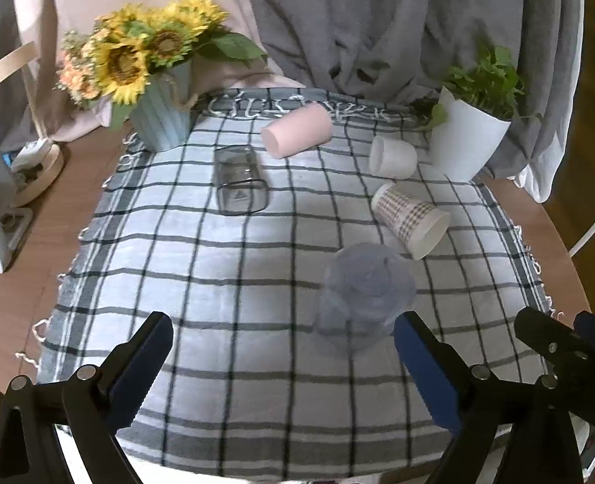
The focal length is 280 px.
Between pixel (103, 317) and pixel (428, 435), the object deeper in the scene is pixel (103, 317).
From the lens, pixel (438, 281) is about 32.8 centimetres away.
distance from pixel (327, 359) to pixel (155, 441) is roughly 19.5 centimetres
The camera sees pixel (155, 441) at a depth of 19.2 centimetres.
